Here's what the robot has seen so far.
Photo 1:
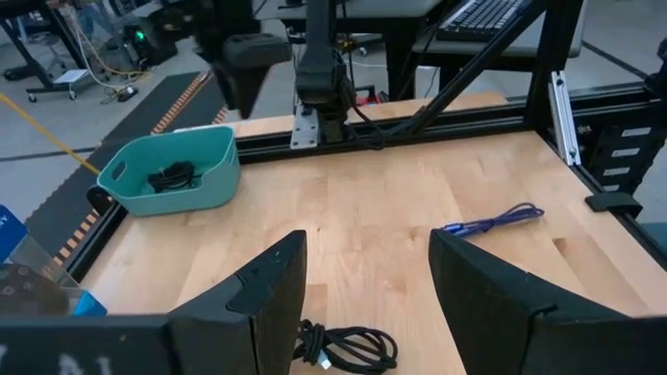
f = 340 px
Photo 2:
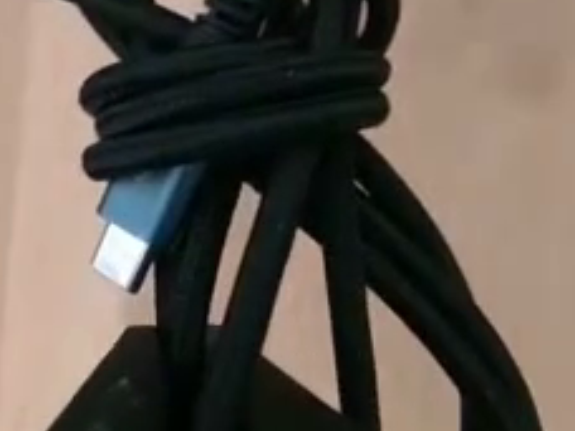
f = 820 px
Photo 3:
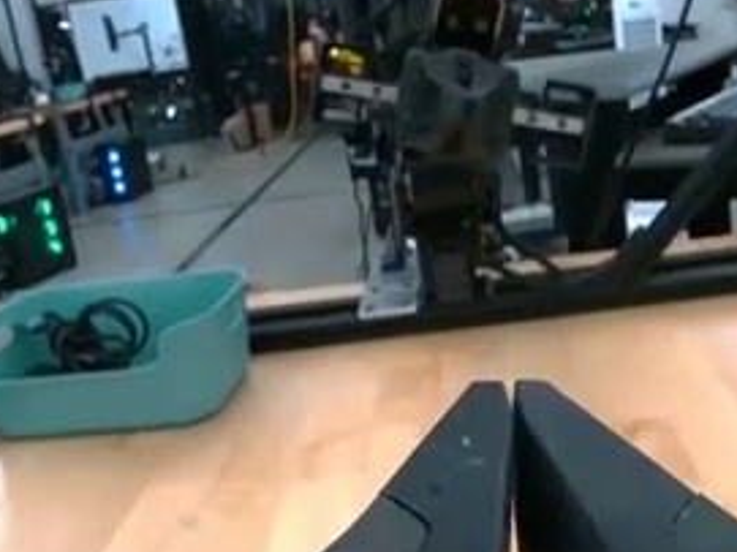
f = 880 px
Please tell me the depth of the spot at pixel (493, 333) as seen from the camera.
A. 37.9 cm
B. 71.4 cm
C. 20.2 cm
B
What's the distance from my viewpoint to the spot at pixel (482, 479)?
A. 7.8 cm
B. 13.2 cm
A
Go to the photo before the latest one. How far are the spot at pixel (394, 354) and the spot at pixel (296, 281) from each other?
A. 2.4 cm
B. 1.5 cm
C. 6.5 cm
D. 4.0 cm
D
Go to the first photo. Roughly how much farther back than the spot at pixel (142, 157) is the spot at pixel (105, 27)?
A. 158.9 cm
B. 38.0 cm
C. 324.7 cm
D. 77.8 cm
C
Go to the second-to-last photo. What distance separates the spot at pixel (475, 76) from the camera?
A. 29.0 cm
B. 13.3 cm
A
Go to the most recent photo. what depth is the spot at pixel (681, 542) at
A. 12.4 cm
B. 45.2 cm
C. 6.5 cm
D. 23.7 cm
C
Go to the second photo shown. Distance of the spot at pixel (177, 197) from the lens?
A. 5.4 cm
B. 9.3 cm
B
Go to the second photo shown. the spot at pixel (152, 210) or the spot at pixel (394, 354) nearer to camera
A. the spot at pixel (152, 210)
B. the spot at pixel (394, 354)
A
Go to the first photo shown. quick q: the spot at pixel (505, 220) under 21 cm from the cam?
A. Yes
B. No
B
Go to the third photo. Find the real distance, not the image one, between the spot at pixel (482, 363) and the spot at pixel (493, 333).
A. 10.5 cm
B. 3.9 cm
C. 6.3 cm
C
